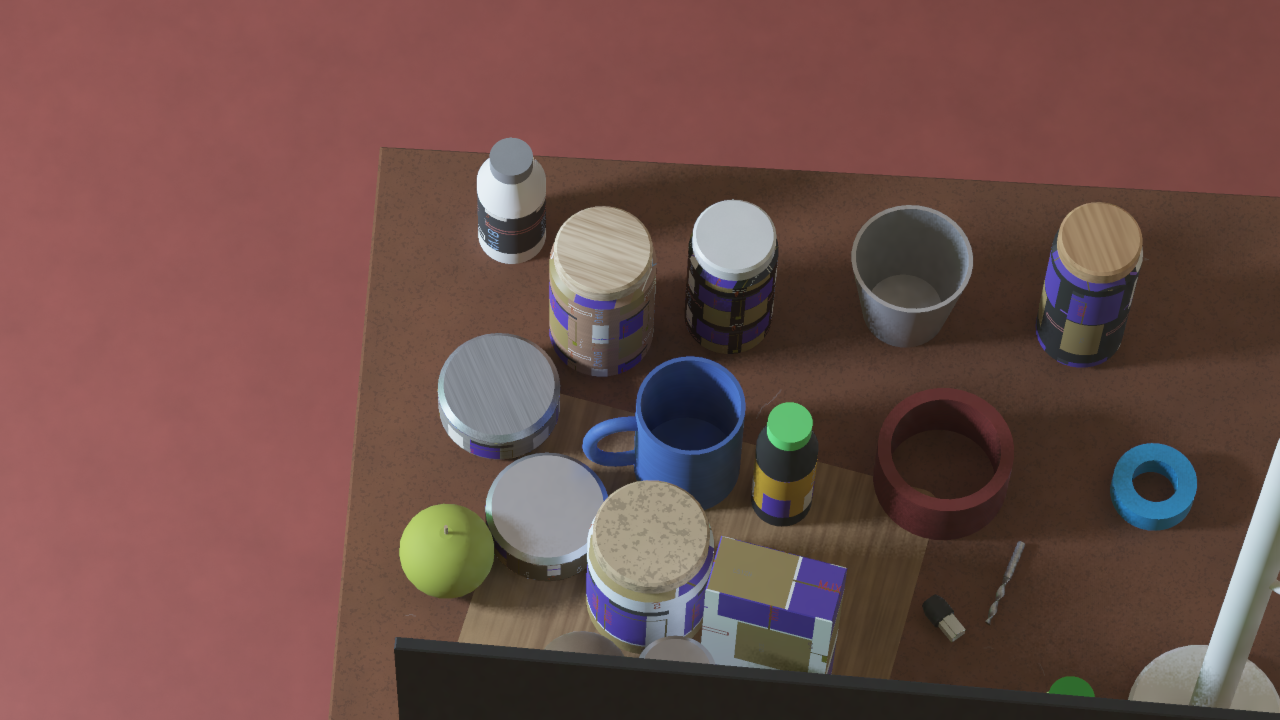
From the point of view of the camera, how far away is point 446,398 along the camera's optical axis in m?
3.097

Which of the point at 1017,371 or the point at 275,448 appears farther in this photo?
the point at 275,448

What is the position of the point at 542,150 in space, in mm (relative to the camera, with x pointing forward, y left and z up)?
(4050, 88, 190)

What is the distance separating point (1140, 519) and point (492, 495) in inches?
17.61

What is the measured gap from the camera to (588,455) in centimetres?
306.9

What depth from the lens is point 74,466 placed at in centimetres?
390.0

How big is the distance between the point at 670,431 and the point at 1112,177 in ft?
3.392

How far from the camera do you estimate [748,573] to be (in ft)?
9.444

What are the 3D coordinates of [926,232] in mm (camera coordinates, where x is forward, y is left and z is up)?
(3140, -201, 89)

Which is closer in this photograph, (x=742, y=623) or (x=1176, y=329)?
(x=742, y=623)

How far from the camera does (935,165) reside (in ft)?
13.293

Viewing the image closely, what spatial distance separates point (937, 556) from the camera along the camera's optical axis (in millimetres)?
3089

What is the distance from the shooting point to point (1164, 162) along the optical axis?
4.058 m

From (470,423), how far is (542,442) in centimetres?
5.8

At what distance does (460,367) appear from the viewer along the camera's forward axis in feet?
10.196

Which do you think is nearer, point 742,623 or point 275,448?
point 742,623

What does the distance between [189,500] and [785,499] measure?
965 millimetres

